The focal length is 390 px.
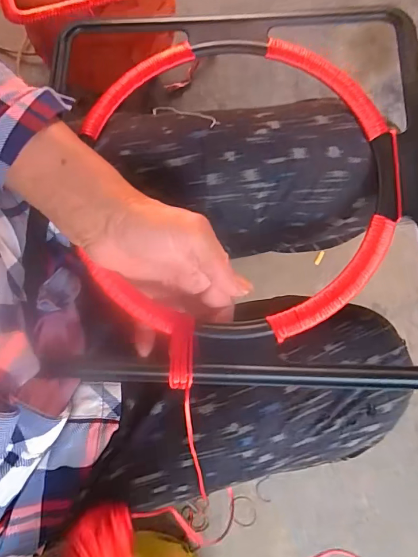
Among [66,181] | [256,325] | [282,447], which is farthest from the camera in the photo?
[282,447]

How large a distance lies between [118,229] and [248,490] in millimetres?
605

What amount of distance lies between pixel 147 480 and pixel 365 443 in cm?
19.6

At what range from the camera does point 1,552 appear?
306 mm

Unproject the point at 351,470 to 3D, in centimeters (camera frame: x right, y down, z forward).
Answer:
(24.0, 32.2, 71.9)

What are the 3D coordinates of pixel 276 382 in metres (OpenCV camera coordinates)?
(0.048, 0.074, 0.297)

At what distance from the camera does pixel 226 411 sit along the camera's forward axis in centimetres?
33.0

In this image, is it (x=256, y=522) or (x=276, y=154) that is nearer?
(x=276, y=154)

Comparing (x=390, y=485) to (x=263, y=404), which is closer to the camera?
(x=263, y=404)

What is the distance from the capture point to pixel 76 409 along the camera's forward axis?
1.009ft

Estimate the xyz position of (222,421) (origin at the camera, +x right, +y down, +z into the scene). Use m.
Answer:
(0.010, 0.112, 0.328)

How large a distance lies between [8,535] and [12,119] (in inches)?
11.99

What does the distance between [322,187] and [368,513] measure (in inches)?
24.22

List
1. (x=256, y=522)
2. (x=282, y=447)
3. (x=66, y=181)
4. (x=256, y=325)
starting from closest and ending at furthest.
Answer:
(x=66, y=181), (x=256, y=325), (x=282, y=447), (x=256, y=522)

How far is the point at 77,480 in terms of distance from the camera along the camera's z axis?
306mm

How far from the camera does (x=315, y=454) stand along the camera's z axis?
0.36 metres

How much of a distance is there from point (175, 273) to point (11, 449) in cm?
16.3

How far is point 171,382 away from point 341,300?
141 mm

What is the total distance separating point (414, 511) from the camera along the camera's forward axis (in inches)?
28.04

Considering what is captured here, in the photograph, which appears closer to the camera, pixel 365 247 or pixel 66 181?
pixel 66 181

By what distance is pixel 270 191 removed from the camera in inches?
12.89

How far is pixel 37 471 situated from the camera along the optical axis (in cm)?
29.8

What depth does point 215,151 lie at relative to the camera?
317mm
